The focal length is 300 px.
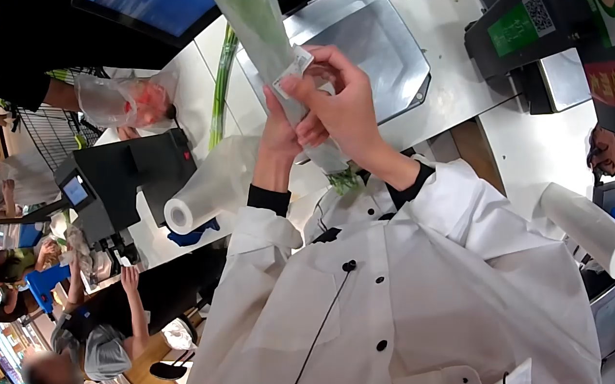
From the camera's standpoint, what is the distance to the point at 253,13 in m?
0.219

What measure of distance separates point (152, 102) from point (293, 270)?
71.4 centimetres

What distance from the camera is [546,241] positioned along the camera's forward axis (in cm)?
26.2

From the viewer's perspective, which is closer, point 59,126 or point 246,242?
point 246,242

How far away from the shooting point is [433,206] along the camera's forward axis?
0.338 meters

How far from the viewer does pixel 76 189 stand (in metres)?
0.549

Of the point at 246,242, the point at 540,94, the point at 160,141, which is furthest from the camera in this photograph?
the point at 160,141

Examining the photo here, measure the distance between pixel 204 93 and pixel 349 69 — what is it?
0.648 m

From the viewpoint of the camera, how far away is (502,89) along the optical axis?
1.943 ft

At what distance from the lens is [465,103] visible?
64.8 centimetres

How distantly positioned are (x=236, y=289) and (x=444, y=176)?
0.967 ft

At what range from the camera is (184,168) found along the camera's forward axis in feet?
2.863

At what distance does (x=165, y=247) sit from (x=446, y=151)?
4.501ft

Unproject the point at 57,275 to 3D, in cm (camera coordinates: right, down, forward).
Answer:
(-131.5, 46.8, 111.9)

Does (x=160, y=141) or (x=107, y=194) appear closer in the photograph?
(x=107, y=194)

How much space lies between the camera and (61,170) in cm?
53.9

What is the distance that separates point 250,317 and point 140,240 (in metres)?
0.904

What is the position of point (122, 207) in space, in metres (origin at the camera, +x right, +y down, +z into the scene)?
(-0.437, 0.040, 0.611)

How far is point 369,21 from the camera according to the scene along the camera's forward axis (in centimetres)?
52.3

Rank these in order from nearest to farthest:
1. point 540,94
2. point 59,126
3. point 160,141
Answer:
point 540,94 → point 160,141 → point 59,126

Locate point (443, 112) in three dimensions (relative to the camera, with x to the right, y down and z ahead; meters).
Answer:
(0.342, -0.195, 0.671)

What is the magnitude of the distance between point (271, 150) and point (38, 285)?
1.601 metres
